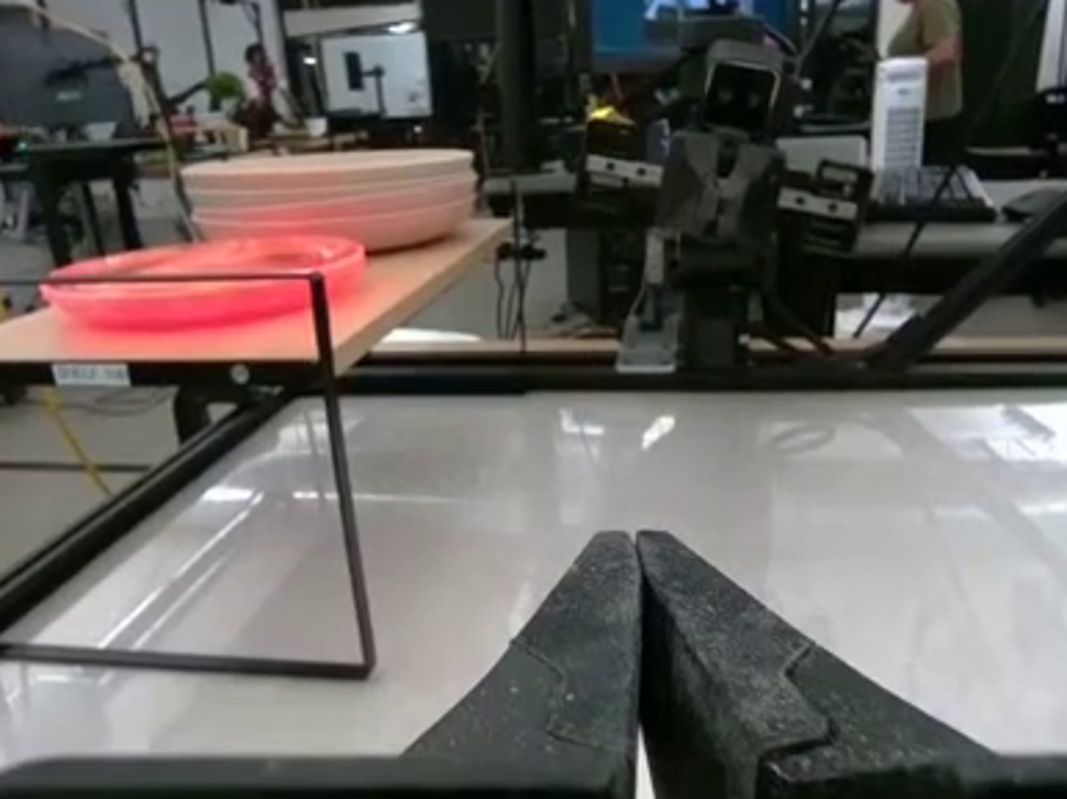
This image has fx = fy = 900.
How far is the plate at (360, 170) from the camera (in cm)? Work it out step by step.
Real span ≈ 17.9 cm
Edges: (187, 180), (471, 162)
Apparent span = √((471 - 187)² + (180 - 162)²) = 285 px
Distance from the camera = focal length · real span / apparent span = 900 · 17.9 / 285 = 56.5 cm
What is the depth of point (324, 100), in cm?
335.0
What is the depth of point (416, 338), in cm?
90.2
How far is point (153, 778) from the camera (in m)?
0.035
